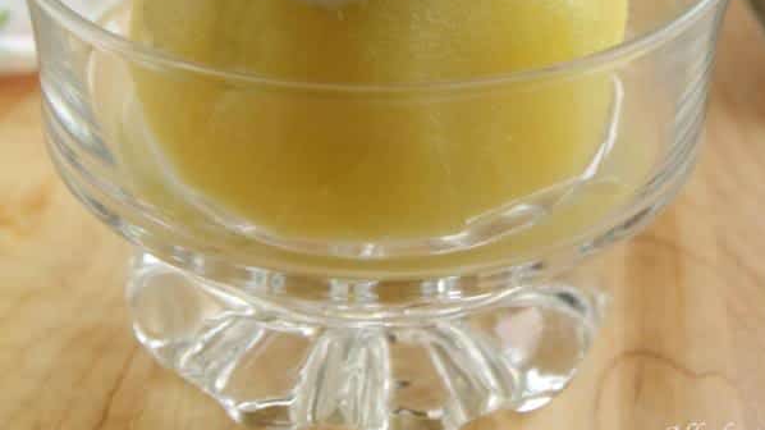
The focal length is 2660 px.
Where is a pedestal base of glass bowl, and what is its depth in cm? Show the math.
Location: (363, 356)
Edge pixels: (140, 339), (576, 367)
Apparent size = sqrt((576 - 140)**2 + (367 - 339)**2) = 437 px
Real size ~ 6.7 cm
Depth = focal length * real size / apparent size = 2660 * 6.7 / 437 = 40.8 cm
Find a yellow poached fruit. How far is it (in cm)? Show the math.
Location: (385, 78)
Edge pixels: (146, 126), (621, 32)
Apparent size = sqrt((621 - 146)**2 + (126 - 32)**2) = 484 px
Real size ~ 6.9 cm
Depth = focal length * real size / apparent size = 2660 * 6.9 / 484 = 37.9 cm
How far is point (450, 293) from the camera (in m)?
0.379
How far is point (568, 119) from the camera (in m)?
0.381
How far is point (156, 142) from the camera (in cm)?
39.3
